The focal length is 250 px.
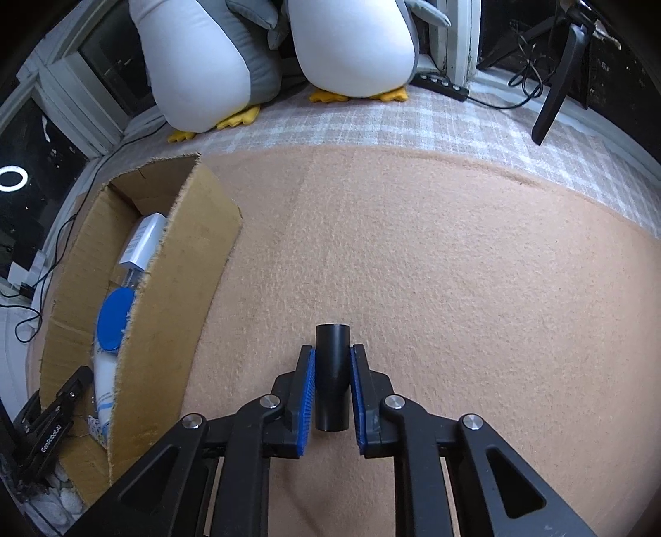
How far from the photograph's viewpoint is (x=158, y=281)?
0.105m

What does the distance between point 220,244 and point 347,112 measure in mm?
177

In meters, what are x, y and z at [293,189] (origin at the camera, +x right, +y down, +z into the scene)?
(-0.029, -0.073, 0.180)

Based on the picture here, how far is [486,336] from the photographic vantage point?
121 millimetres

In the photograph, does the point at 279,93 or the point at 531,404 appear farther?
the point at 279,93

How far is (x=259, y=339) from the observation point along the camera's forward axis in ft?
0.478

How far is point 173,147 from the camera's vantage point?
0.263 m

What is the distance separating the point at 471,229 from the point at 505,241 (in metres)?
0.025

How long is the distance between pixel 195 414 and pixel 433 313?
0.123 metres

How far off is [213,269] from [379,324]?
10.8 centimetres

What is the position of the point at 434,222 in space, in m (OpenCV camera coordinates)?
(0.065, -0.041, 0.149)

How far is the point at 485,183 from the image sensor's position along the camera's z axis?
0.500ft

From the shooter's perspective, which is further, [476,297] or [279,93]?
[279,93]

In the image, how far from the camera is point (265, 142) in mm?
214

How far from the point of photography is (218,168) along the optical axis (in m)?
0.211

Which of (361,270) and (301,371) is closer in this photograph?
(301,371)

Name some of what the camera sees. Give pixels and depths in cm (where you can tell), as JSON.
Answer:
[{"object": "short black tube", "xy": [332, 371], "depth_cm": 11.3}, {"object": "power strip", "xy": [442, 84], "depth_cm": 19.5}, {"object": "open cardboard box", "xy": [173, 264], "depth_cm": 11.4}, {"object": "black stand leg", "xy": [554, 98]}]

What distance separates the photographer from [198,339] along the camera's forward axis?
5.97 inches
